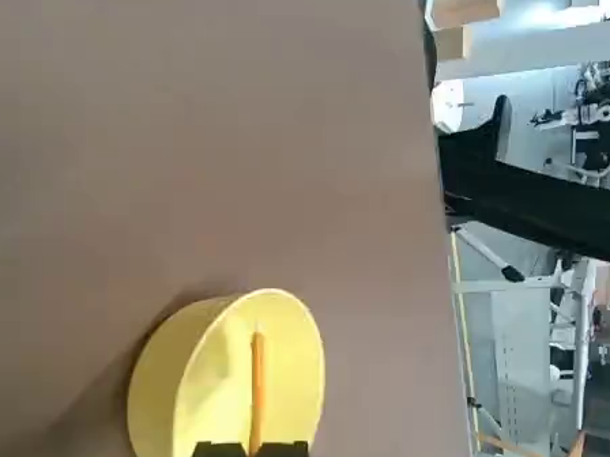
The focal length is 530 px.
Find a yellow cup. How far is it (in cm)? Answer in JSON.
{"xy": [202, 381], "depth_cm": 28.4}
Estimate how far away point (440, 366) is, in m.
0.624
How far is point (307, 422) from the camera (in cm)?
30.5
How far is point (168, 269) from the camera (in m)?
0.261
